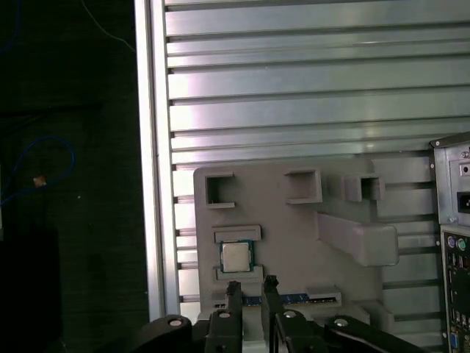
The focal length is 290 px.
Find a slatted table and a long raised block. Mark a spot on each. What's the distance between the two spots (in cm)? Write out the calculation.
Slatted table: at (308, 96), depth ≈ 36.0 cm
Long raised block: at (356, 238), depth ≈ 21.5 cm
Difference across the image ≈ 14.7 cm
Depth difference = 36.0 - 21.5 = 14.5 cm
Distance = √(difference across the image² + depth difference²) = √(14.7² + 14.5²) = 20.6 cm
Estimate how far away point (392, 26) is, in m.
0.362
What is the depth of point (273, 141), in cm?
35.9
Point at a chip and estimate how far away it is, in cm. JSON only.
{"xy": [235, 256], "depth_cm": 33.3}
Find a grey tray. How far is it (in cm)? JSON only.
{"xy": [294, 221], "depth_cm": 34.8}
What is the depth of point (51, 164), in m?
1.210
